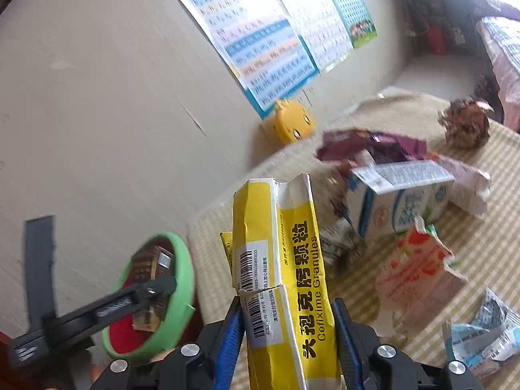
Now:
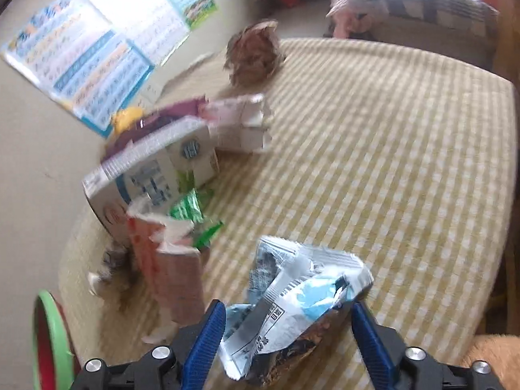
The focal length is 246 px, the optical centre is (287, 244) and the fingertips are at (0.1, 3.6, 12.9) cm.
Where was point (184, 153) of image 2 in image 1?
[437, 194]
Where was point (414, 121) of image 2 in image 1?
out of view
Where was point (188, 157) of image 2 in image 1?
[437, 199]
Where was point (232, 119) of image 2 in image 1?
[469, 184]
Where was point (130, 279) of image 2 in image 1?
[337, 270]
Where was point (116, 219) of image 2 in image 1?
[379, 221]
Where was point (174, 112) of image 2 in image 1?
[401, 143]
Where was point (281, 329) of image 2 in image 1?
[505, 349]
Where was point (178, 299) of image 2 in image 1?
[424, 308]
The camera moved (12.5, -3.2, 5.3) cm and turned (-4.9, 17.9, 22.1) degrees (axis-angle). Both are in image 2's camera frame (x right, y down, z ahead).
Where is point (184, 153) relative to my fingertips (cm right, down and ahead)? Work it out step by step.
Same point in image 1: (437, 194)
Lens distortion: too large to triangulate
Depth by eye ≈ 16.9 cm
Right of the camera ≈ -8.0 cm
Down from the camera ≈ -7.1 cm
From the fingertips = (right, down, depth) - fingertips = (-8.0, -7.1, 16.9) - (0.1, 3.6, 12.9) = (-8.1, -10.7, 4.0) cm
Between the fingers? no
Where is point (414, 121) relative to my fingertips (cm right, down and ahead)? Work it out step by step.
Same point in image 1: out of view, so can't triangulate
Depth by eye ≈ 15.5 cm
Right of the camera ≈ 9.9 cm
Down from the camera ≈ -9.6 cm
From the fingertips = (right, down, depth) - fingertips = (9.9, -9.6, 15.5) - (0.1, 3.6, 12.9) = (9.8, -13.2, 2.6) cm
Between the fingers? no
